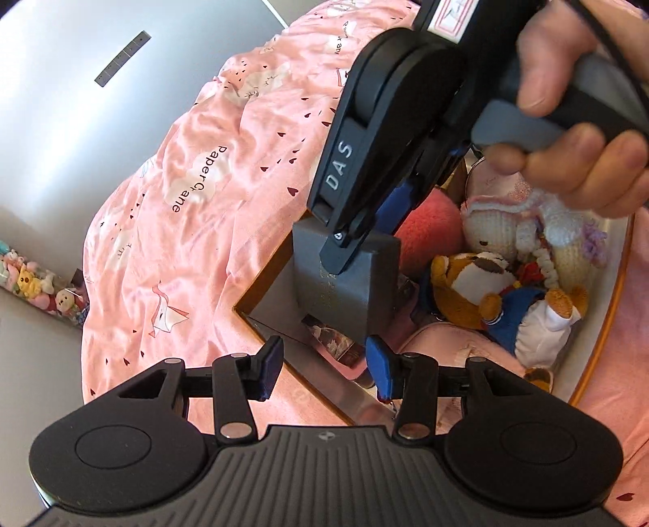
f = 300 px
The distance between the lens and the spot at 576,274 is 15 centimetres.
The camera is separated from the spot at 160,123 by 158 centimetres.
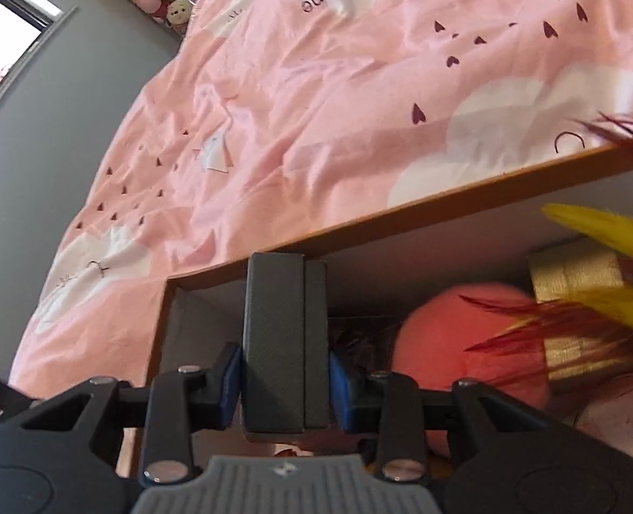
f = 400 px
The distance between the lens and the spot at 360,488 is 5 centimetres.
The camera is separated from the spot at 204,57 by 61 centimetres.
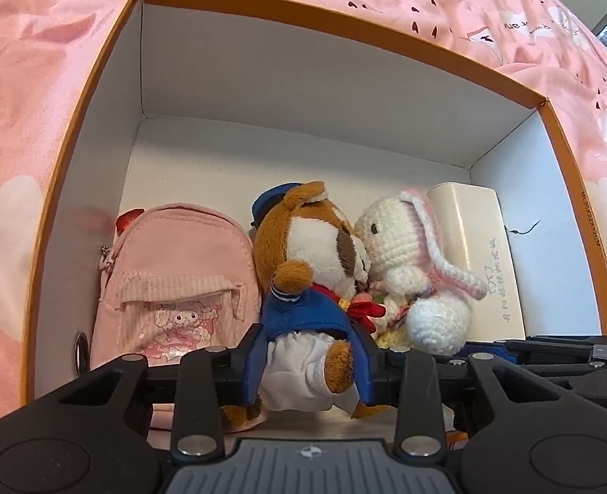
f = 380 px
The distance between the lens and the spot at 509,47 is 48 centimetres.
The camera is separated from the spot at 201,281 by 18 centimetres.
